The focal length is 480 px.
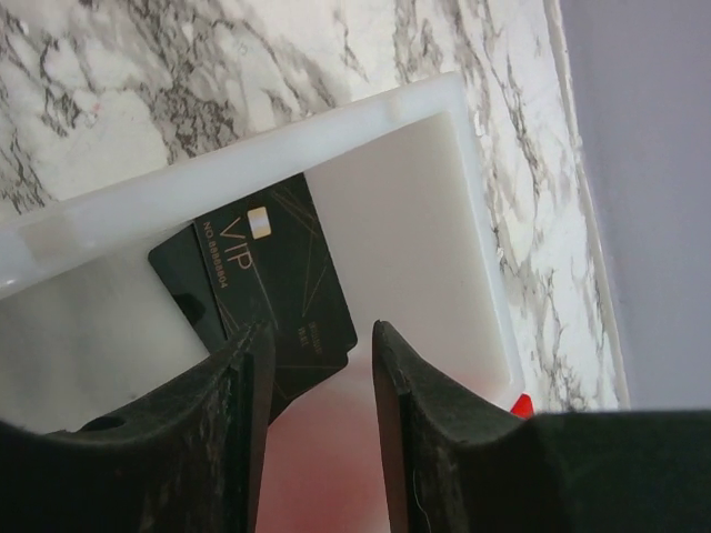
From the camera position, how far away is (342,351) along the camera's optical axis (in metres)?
0.22

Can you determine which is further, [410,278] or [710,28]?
[710,28]

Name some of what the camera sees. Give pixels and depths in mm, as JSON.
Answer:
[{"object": "black credit card", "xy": [270, 278], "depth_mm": 192}, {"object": "white bin", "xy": [198, 189], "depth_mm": 91}]

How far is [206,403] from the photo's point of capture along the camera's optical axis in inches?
3.22

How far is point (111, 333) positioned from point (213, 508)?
94 millimetres

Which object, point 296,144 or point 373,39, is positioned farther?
point 373,39

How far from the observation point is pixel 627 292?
0.48 metres

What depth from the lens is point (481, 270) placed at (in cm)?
16.4

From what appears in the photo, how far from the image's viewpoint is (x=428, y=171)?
0.16m

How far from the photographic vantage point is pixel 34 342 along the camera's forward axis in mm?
139

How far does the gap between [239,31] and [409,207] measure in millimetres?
96

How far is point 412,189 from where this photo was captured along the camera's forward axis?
0.539 feet

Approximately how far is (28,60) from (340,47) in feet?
0.42

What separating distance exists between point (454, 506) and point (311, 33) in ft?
0.67

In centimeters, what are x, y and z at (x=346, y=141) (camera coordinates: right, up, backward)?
(-0.2, 3.0, -11.8)

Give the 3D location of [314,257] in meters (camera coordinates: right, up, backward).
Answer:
(-0.018, 0.004, -0.207)

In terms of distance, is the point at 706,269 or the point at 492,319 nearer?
the point at 492,319

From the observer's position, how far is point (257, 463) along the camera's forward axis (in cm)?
12.0
